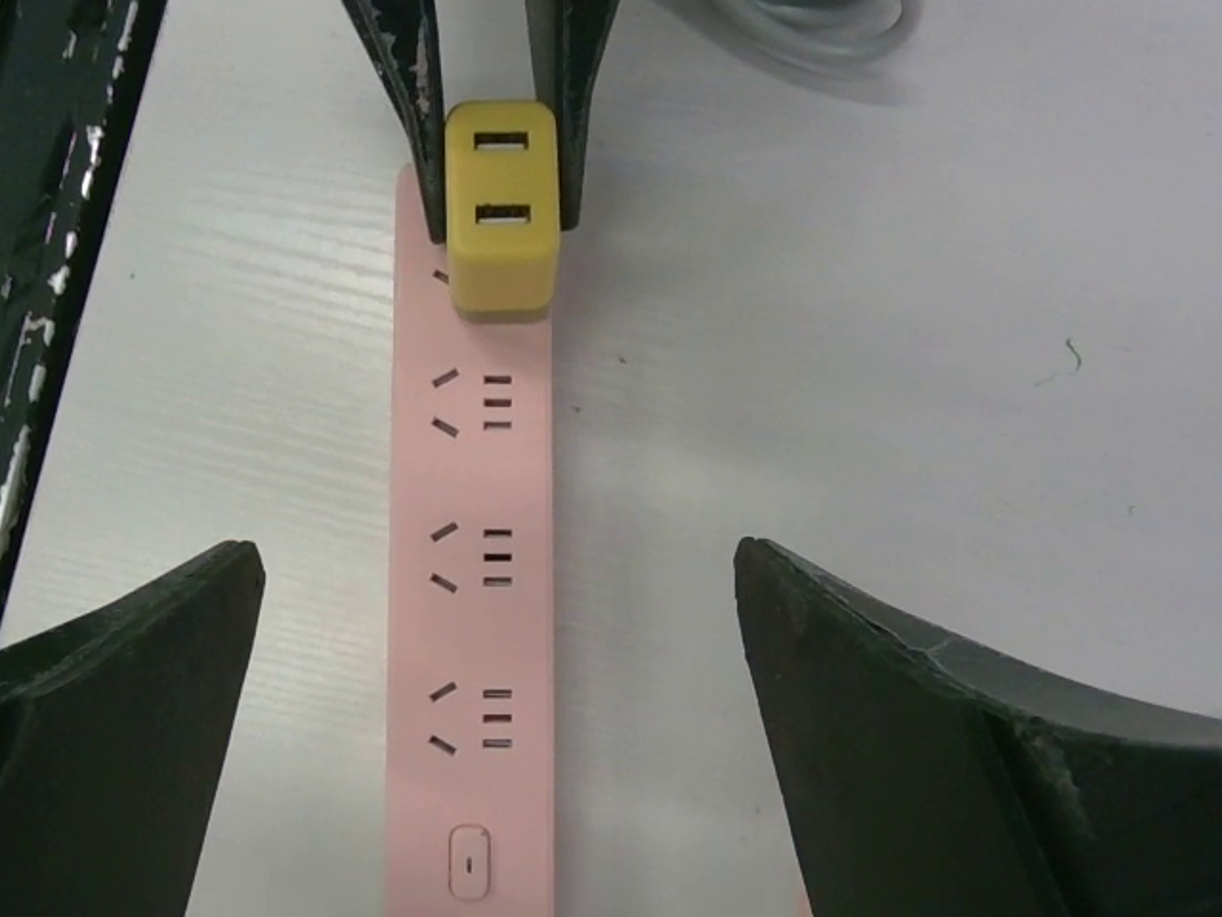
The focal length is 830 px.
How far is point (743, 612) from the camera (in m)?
0.14
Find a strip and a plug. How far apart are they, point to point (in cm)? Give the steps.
Strip: pixel (489, 574), depth ≈ 22.0 cm
Plug: pixel (503, 230), depth ≈ 18.5 cm
Difference in the image plane ≈ 8.2 cm
Depth difference = 22.0 - 18.5 = 3.5 cm
Total distance = √(difference in the image plane² + depth difference²) = √(8.2² + 3.5²) = 8.9 cm
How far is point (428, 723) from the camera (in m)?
0.22
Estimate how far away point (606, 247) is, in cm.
25.8
